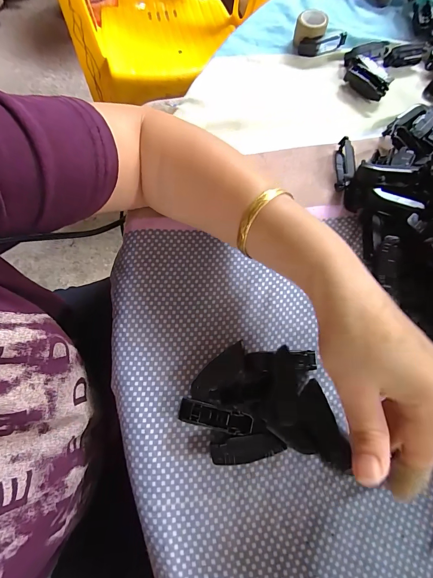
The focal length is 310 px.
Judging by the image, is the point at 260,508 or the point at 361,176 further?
the point at 361,176

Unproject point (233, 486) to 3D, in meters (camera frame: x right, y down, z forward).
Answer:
(0.012, 0.148, 0.232)

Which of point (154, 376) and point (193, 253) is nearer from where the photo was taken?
point (154, 376)

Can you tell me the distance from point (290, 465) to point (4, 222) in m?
0.260

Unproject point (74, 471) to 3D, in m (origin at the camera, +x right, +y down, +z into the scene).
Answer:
(-0.116, 0.148, 0.252)

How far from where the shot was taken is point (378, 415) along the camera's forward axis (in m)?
0.166

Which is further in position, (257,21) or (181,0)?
(181,0)

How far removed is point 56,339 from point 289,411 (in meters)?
0.189

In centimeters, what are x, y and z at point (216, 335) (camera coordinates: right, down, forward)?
(0.0, 3.9, 26.5)

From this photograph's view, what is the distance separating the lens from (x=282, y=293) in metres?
0.274

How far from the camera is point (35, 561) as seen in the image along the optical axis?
0.686ft

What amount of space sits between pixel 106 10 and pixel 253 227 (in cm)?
128.5

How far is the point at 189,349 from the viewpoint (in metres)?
0.259

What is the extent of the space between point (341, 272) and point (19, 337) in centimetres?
20.7

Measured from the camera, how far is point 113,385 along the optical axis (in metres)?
0.258

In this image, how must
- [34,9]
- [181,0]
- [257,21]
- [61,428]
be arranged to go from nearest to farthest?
[61,428]
[257,21]
[181,0]
[34,9]

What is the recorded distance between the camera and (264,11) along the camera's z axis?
0.392 meters

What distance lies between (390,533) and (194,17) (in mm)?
1429

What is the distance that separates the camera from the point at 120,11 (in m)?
1.041

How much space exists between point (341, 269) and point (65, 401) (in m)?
0.229

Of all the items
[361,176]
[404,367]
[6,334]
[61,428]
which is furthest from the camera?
[361,176]

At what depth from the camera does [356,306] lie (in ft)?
0.538

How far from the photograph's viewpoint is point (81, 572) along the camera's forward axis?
40.4 cm
